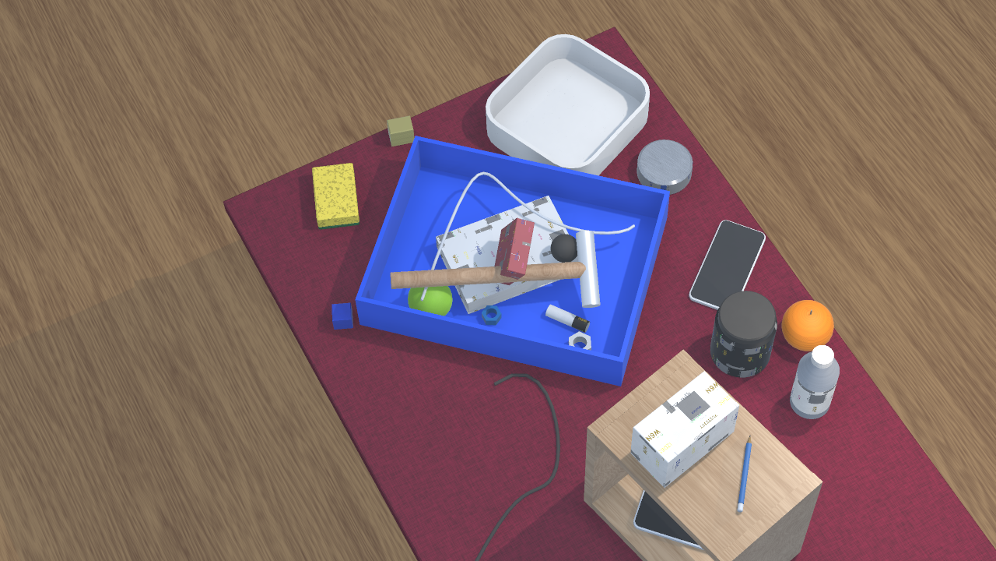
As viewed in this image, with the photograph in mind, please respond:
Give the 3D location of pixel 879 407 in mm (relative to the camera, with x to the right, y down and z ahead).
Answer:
(550, 183, 2590)

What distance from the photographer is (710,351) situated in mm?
2631

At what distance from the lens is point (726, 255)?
8.913 ft

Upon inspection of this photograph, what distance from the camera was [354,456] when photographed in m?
3.283

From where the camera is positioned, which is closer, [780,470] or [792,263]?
[780,470]

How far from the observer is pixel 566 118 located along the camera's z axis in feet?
9.379

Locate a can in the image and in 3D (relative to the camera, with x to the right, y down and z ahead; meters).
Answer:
(664, 166), at (0.257, -0.176, 2.769)

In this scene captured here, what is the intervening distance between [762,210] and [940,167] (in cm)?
37.2

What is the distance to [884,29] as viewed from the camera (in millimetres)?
3753

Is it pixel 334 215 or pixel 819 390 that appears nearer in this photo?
pixel 819 390

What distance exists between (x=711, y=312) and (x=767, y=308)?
144 millimetres

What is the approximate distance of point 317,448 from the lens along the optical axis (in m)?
3.293

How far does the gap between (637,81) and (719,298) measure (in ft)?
1.274

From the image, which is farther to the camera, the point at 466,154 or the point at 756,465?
the point at 466,154

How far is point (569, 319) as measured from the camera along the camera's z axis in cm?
265.3

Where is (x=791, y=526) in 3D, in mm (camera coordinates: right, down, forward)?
(381, 318, 2330)

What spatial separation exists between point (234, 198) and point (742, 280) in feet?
2.607

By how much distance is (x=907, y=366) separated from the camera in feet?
10.993
